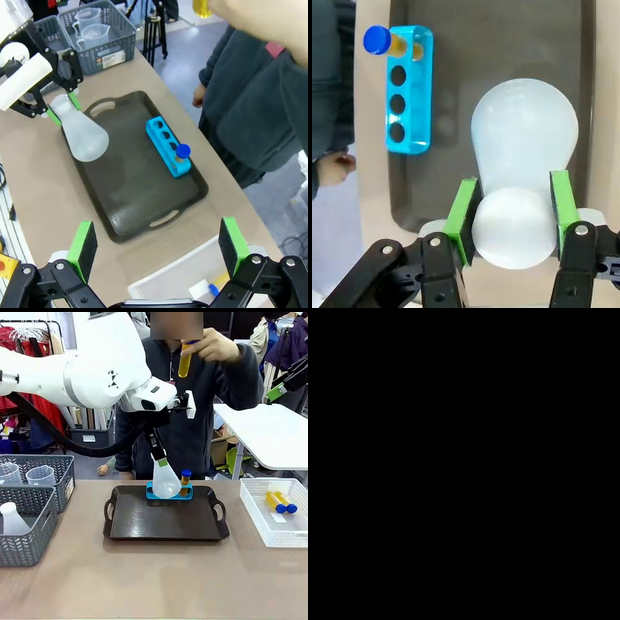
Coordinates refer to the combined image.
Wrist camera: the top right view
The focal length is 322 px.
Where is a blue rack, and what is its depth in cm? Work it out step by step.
Position in the image: (417, 103)
Edge pixels: (408, 155), (411, 26)
Apparent size = sqrt((411 - 408)**2 + (155 - 26)**2) = 129 px
Actual size ~ 17.2 cm
Distance = focal length * actual size / apparent size = 322 * 17.2 / 129 = 42.9 cm
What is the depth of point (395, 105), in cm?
42.6
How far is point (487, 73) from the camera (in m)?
0.435
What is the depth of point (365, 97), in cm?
50.3
